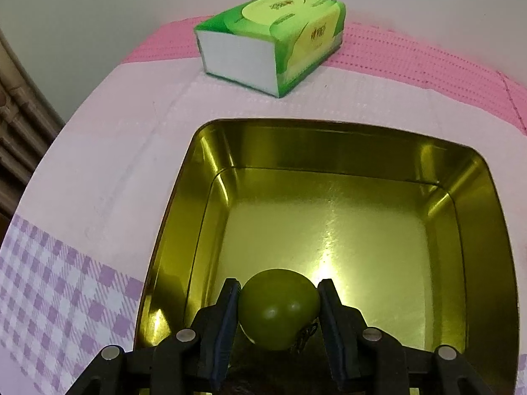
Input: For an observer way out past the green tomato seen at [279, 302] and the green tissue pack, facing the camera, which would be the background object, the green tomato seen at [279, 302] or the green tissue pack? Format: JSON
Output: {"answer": "the green tomato"}
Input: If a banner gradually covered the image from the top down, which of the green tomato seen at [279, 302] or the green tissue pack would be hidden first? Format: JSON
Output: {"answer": "the green tissue pack"}
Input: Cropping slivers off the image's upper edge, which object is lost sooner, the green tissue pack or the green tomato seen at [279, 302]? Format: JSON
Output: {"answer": "the green tissue pack"}
